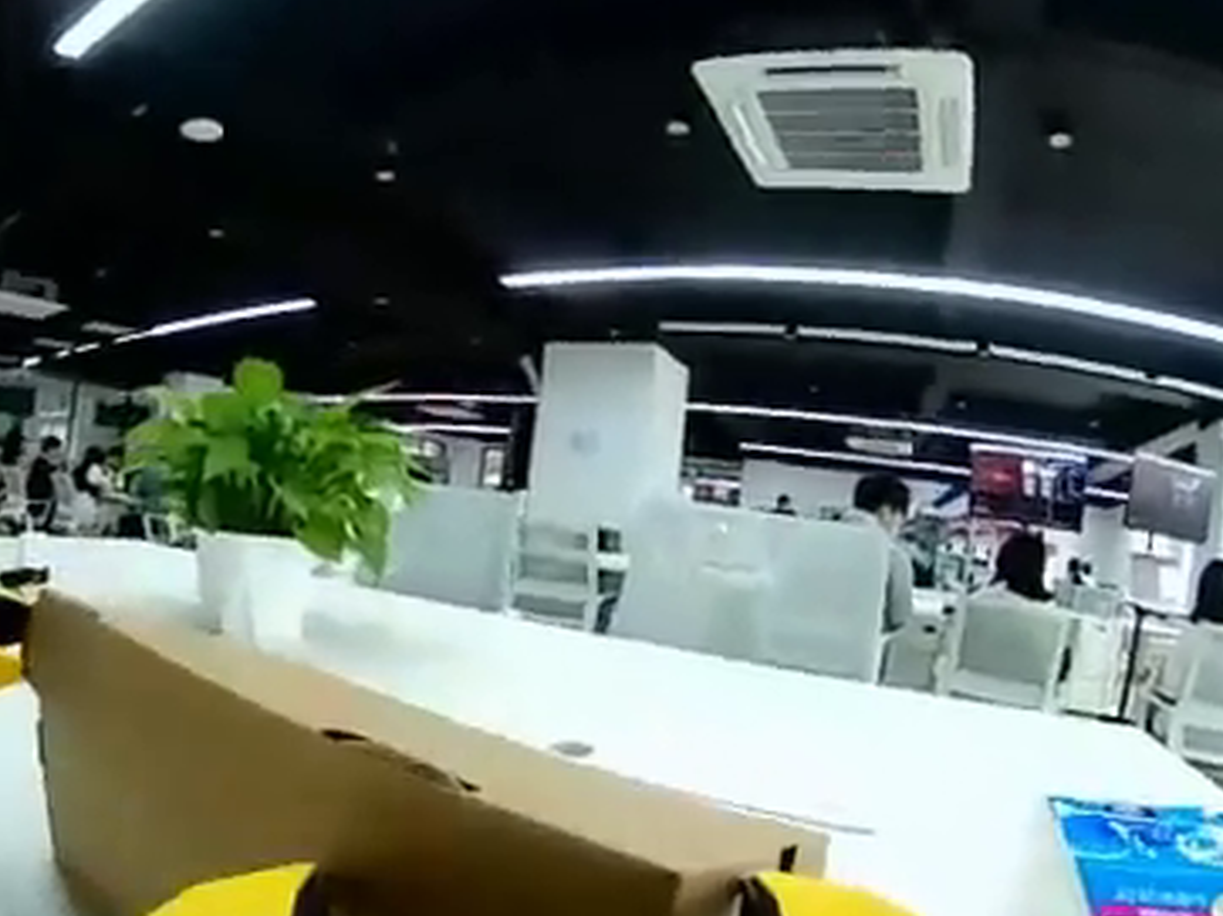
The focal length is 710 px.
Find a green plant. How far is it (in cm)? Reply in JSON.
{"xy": [255, 461], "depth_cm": 75.7}
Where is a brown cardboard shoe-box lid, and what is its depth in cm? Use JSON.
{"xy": [532, 904], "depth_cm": 10.4}
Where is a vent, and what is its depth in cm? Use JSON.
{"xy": [863, 123], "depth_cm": 195.0}
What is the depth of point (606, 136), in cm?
273.2
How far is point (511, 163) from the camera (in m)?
3.060
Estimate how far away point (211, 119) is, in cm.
270.1
